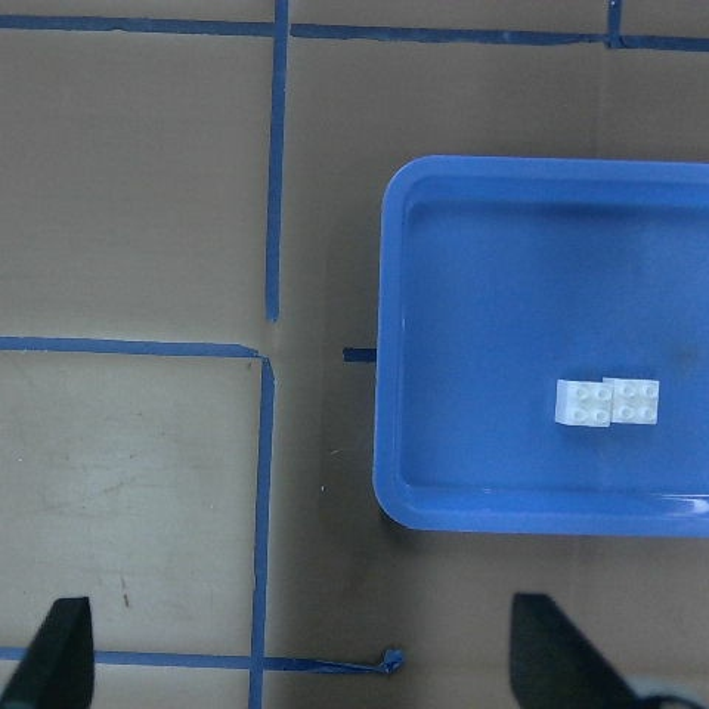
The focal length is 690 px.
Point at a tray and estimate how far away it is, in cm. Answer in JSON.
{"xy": [387, 370], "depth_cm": 47.7}
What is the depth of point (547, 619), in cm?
12.7
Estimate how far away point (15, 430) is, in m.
0.522
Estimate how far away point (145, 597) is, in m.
0.534
